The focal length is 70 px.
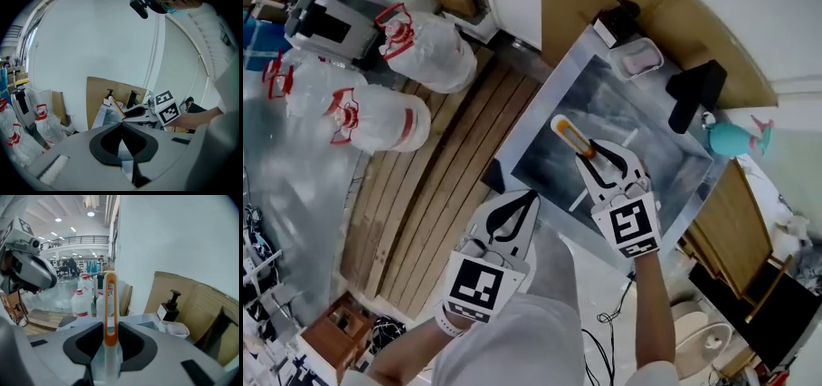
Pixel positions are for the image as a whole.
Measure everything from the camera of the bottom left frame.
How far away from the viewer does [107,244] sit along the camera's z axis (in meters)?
4.949

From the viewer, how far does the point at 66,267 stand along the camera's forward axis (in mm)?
2937

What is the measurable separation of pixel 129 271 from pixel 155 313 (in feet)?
2.571

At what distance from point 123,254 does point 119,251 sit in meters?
0.398

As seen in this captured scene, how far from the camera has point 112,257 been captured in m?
4.179

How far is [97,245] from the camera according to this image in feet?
15.620

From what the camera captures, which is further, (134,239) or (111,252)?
(111,252)

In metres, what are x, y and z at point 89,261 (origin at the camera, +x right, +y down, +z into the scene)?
(-0.968, -0.980, 1.941)

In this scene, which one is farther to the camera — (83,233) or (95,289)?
(83,233)

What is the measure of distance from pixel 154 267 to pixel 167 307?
34.4 centimetres

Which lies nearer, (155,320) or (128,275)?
(155,320)

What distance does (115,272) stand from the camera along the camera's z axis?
6.309ft

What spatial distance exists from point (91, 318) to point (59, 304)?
1.590 m

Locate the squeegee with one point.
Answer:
(110, 305)

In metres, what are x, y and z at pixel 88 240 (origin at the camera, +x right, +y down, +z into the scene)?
(-2.482, -4.329, 4.396)

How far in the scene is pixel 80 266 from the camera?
454.2cm

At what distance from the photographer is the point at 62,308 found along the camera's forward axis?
1.032 meters

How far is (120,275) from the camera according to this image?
1.461 metres
